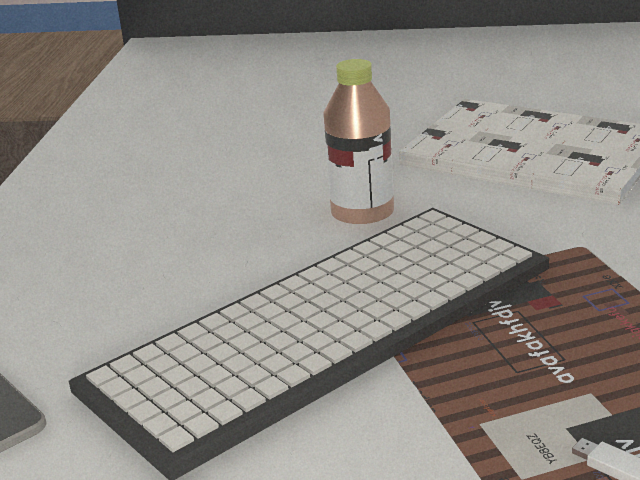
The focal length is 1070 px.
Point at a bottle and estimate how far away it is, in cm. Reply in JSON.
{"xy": [358, 147], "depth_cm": 91.2}
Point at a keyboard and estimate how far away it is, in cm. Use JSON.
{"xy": [299, 338], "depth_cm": 76.2}
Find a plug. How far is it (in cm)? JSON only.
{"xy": [608, 459], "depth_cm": 64.0}
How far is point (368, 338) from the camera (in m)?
0.756
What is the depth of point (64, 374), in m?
0.775
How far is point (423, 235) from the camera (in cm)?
88.8
